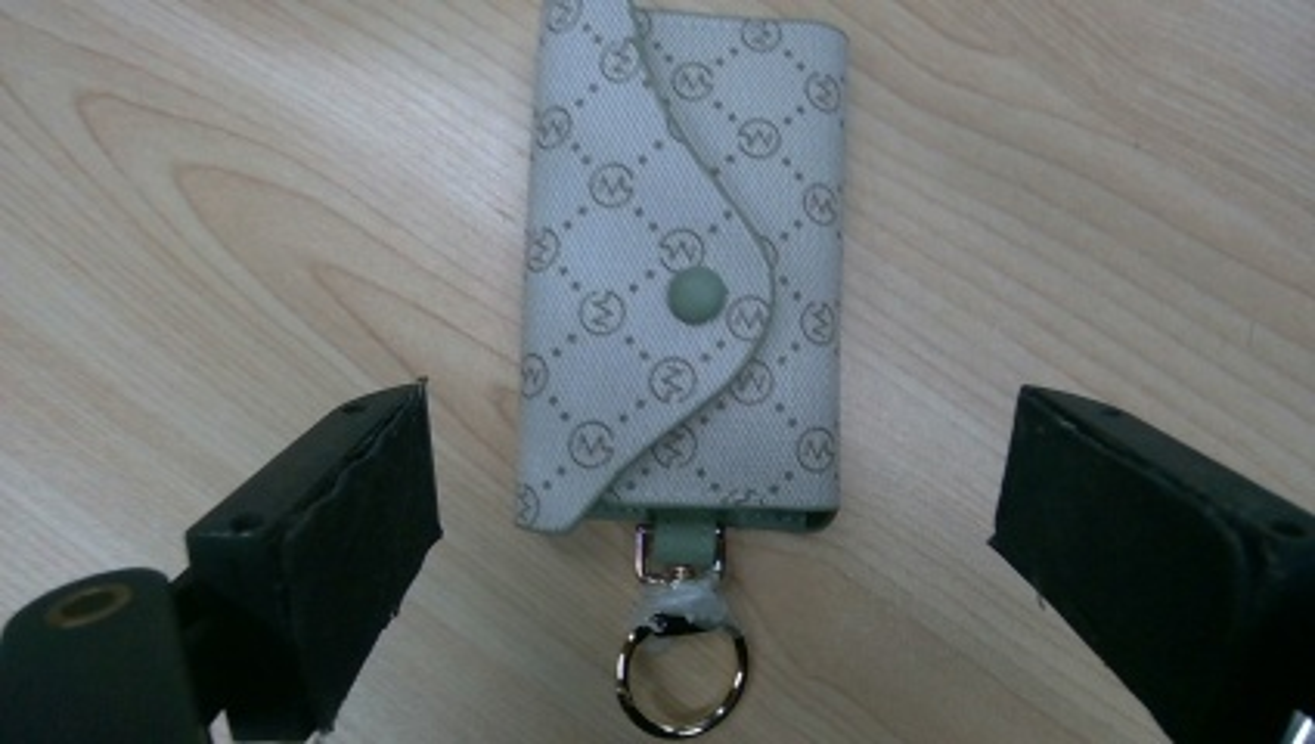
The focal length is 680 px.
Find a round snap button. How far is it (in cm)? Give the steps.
Pixel: (696, 289)
Opposite edges: (668, 296), (724, 296)
Apparent size = 724 − 668 = 56 px
Actual size ≈ 1.0 cm
Depth = focal length × actual size ÷ apparent size = 680 × 1.0 ÷ 56 = 12.1 cm
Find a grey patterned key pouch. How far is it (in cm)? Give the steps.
Pixel: (683, 358)
Opposite edges: (521, 364), (834, 371)
Apparent size = √((834 − 521)² + (371 − 364)²) = 313 px
Actual size ≈ 6.0 cm
Depth = focal length × actual size ÷ apparent size = 680 × 6.0 ÷ 313 = 13.0 cm
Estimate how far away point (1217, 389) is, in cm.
14.9
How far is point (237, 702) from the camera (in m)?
0.063
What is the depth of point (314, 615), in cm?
6.5
